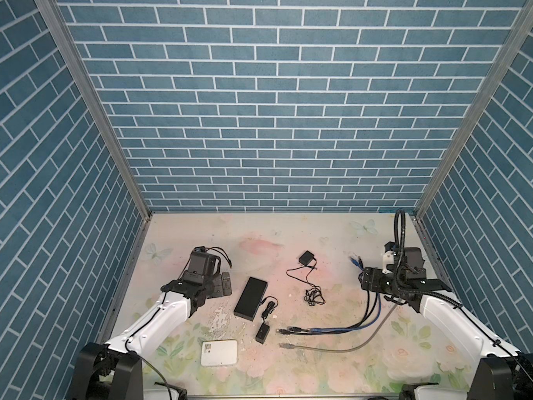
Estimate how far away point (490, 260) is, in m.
0.88
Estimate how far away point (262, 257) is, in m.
1.10
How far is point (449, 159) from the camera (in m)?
1.05
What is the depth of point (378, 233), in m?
1.18
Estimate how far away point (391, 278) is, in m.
0.75
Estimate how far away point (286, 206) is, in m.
1.26
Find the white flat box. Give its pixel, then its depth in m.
(213, 352), 0.844 m
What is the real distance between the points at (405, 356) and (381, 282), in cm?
26.6
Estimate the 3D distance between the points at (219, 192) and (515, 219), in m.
0.99
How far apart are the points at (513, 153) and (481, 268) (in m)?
0.35
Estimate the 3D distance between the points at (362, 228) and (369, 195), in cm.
14.6
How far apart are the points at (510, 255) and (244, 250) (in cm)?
83.6
